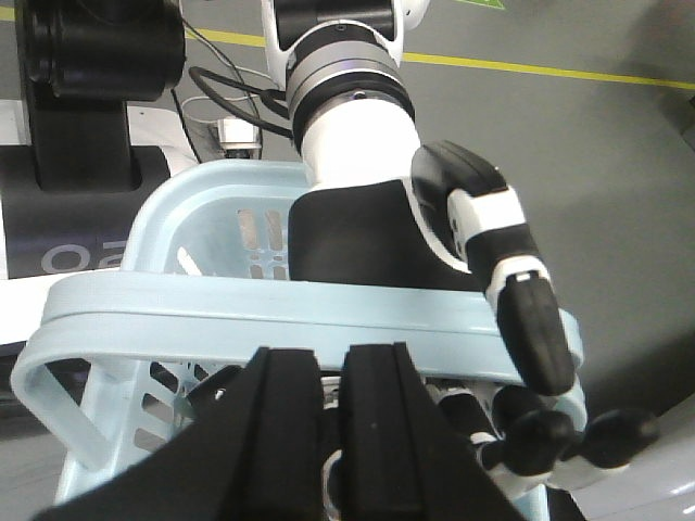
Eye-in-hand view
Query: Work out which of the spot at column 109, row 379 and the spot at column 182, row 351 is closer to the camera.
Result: the spot at column 182, row 351
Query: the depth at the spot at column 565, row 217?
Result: 1.90 m
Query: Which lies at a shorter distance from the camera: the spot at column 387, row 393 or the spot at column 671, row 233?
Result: the spot at column 387, row 393
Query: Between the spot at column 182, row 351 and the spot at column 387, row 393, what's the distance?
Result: 0.09 m
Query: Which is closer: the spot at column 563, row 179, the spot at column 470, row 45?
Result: the spot at column 563, row 179
